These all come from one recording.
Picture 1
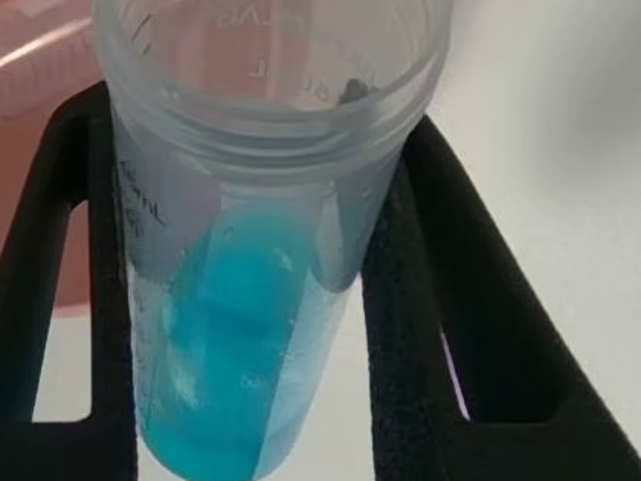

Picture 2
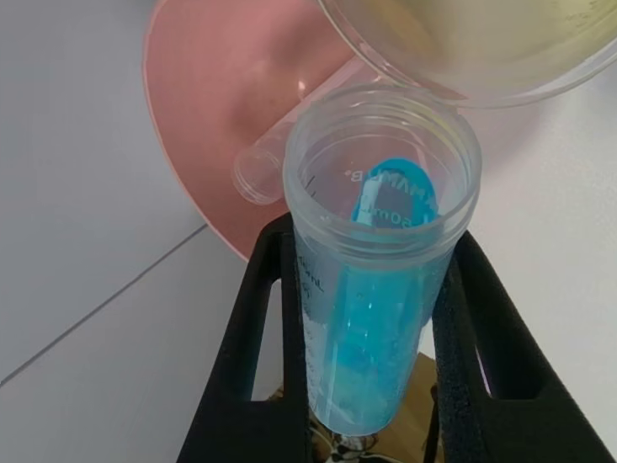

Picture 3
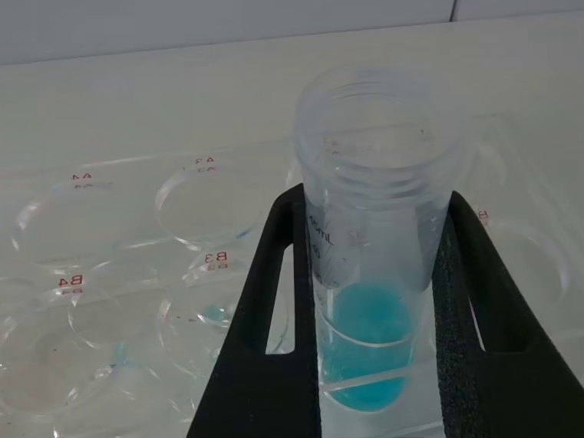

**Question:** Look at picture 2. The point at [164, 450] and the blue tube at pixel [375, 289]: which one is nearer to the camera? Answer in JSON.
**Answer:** {"answer": "blue tube at pixel [375, 289]"}

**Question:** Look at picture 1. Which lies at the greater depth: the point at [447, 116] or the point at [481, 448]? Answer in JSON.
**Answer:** {"answer": "point at [447, 116]"}

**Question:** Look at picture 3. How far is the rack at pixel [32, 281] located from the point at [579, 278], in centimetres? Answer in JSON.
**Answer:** {"answer_cm": 24.3}

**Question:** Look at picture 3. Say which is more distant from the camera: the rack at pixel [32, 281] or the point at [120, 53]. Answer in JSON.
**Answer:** {"answer": "point at [120, 53]"}

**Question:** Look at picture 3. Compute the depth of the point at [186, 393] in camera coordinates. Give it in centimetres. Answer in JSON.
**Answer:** {"answer_cm": 18.7}

